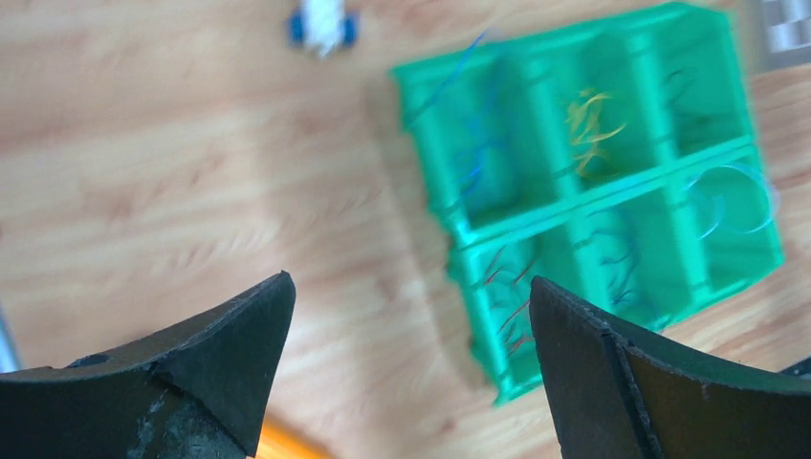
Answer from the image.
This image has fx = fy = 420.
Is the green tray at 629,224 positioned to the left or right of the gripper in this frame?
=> Right, as far as I can tell.
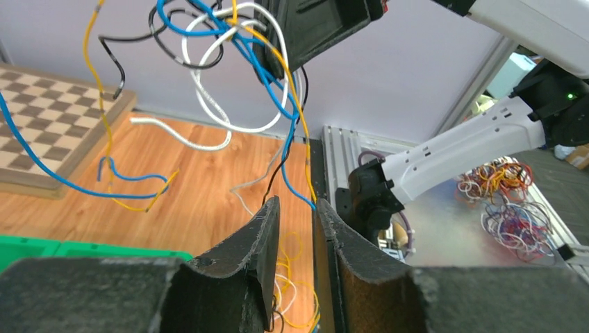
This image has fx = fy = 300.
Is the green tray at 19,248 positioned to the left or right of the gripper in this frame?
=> Left, as far as I can tell.
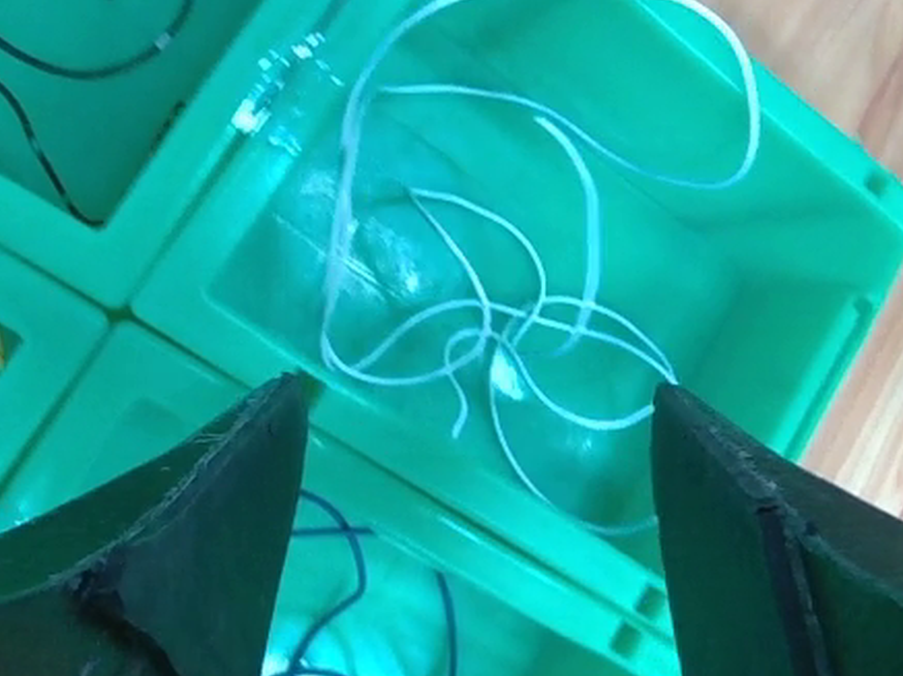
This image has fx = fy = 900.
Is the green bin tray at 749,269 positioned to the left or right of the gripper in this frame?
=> Right, as far as I can tell.
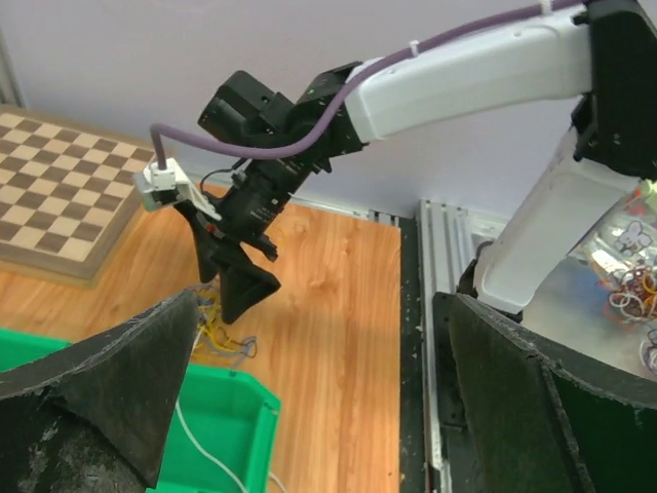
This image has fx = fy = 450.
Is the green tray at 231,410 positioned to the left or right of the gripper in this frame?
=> Left, as far as I can tell.
